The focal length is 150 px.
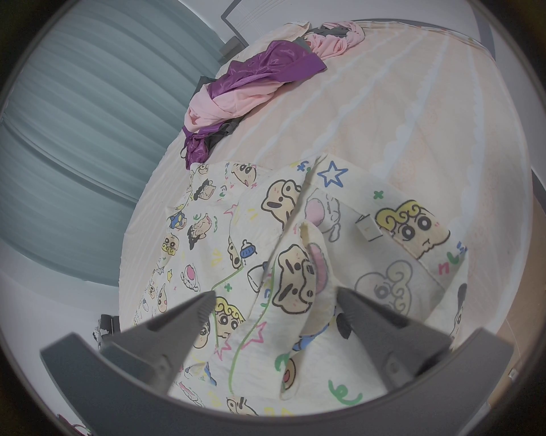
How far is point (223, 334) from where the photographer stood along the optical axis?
120 mm

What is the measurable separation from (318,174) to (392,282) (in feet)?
0.333

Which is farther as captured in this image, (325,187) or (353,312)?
(325,187)

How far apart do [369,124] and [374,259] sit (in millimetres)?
136

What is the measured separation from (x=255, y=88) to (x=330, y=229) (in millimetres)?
289

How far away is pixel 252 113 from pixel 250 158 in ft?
0.487

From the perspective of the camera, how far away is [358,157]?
11.8 centimetres

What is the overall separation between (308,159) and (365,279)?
10.6 centimetres

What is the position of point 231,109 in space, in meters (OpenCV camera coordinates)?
(-0.081, -0.215, 0.246)

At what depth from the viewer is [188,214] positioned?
0.243m

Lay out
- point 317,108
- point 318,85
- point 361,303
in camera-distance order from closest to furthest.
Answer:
point 361,303 < point 317,108 < point 318,85

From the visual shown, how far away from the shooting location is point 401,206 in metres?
0.080

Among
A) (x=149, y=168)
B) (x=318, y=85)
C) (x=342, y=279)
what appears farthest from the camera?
(x=149, y=168)

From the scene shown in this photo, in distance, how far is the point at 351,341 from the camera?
0.068m

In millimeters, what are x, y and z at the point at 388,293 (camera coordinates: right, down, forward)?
(74, 48, 73)

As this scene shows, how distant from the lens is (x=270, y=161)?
0.598 feet

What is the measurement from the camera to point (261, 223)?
0.445 feet

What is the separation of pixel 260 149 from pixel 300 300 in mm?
196

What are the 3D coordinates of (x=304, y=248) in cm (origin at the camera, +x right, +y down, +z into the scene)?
(2.4, 2.3, 10.8)

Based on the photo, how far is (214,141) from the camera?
311mm

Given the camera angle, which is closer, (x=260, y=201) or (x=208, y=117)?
(x=260, y=201)

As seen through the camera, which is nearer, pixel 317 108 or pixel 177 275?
pixel 317 108

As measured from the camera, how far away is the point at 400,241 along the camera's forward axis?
3.04 inches
